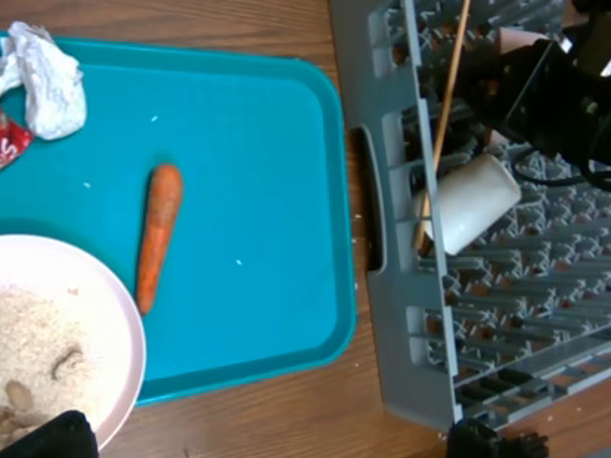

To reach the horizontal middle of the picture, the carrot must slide right.
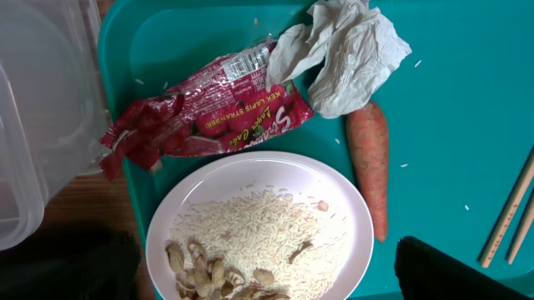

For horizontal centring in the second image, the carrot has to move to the left.
